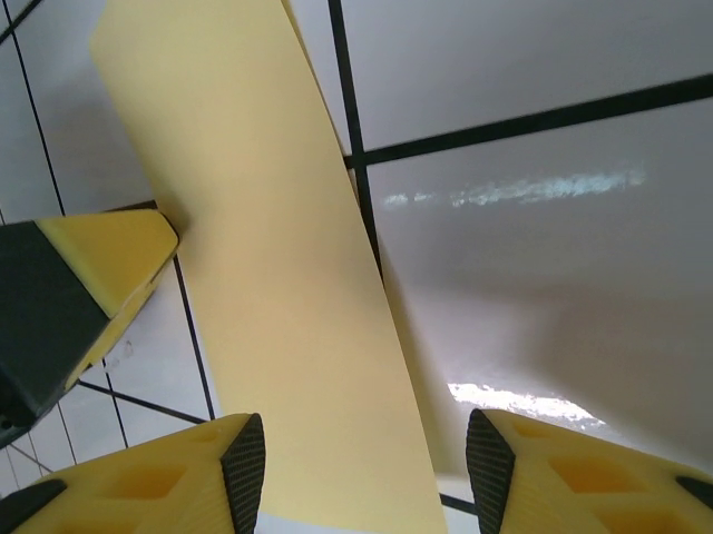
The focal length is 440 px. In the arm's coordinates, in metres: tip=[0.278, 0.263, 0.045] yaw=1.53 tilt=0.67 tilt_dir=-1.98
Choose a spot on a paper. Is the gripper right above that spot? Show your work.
Paper: at (269, 256)
Spot straight below the gripper: (439, 373)
Offset right in the image ≈ -0.062 m
Offset up in the image ≈ 0.025 m
Image right, in the arm's axes = (cos(yaw), sin(yaw)) = (cos(1.53), sin(1.53)) = (0.041, 0.999)
Image up, in the arm's axes = (-sin(yaw), cos(yaw)) = (-0.999, 0.041)
Move = offset right * image right + offset up * image up = -0.062 * (0.041, 0.999) + 0.025 * (-0.999, 0.041) = (-0.028, -0.061) m
Target = tip + move = (0.278, 0.263) + (-0.028, -0.061) = (0.250, 0.202) m
Length of the move = sqrt((-0.028)^2 + (-0.061)^2) = 0.067 m
Lined up (within 0.02 m)? 0.067 >= 0.02, so no
